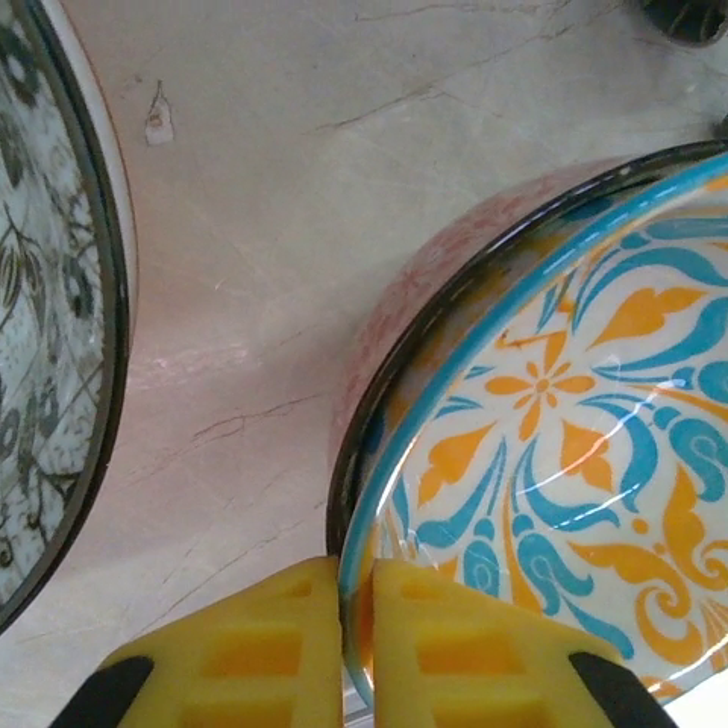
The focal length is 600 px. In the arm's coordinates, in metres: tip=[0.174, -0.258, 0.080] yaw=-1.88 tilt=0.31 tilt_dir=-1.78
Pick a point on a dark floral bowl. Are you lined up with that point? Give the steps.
Dark floral bowl: pixel (5, 211)
Going straight down, the gripper lands at: (280, 413)
Gap right in the picture ≈ -0.043 m
Gap up in the picture ≈ 0.057 m
Picture right, in the arm's axes = (cos(yaw), sin(yaw)) = (cos(-1.88), sin(-1.88)) = (-0.304, -0.953)
Picture up, in the arm's axes = (-sin(yaw), cos(yaw)) = (0.953, -0.304)
Move = gap right × picture right + gap up × picture up = -0.043 × (-0.304, -0.953) + 0.057 × (0.953, -0.304) = (0.067, 0.024) m
Goal = tip + move = (0.174, -0.258) + (0.067, 0.024) = (0.241, -0.234) m
Distance to move = √(0.067² + 0.024²) = 0.071 m
Lined up (within 0.02 m)? 0.071 ≥ 0.02, so no
